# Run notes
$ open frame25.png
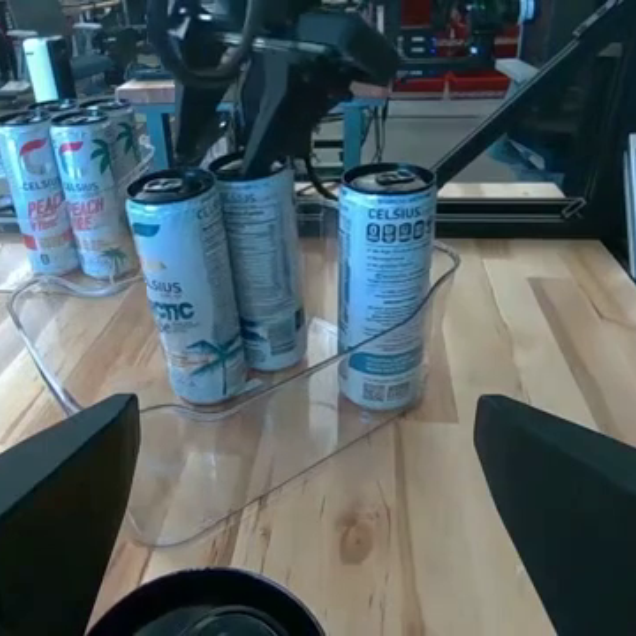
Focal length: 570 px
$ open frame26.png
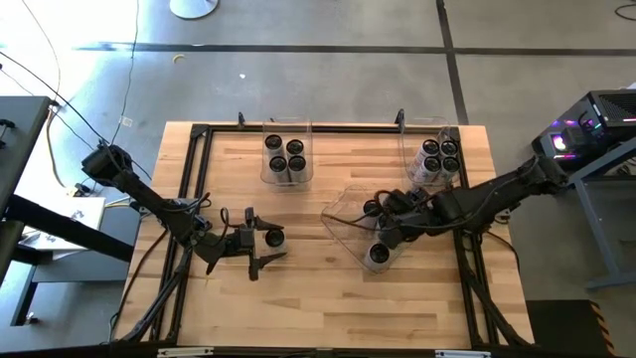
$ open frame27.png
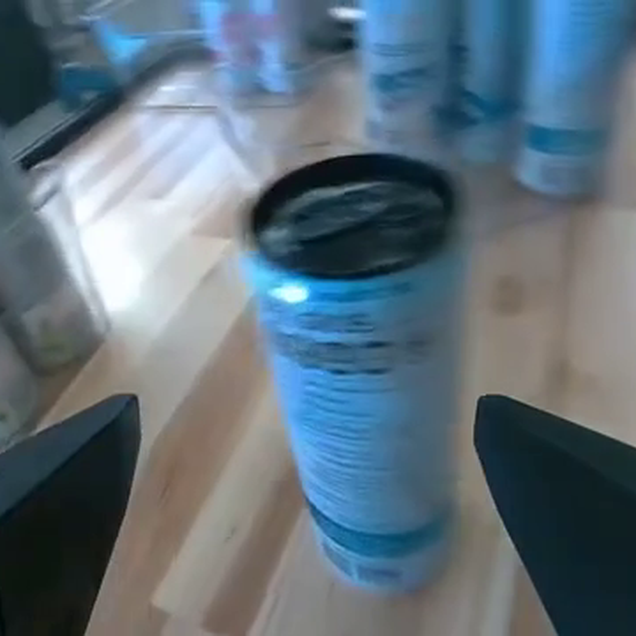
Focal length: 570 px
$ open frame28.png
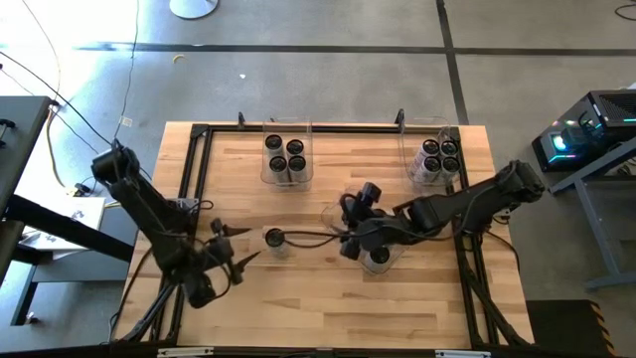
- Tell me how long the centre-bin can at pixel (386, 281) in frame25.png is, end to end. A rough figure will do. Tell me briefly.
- Approximately 16 centimeters.
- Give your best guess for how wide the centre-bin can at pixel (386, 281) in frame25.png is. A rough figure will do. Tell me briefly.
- Best guess: 6 centimeters.
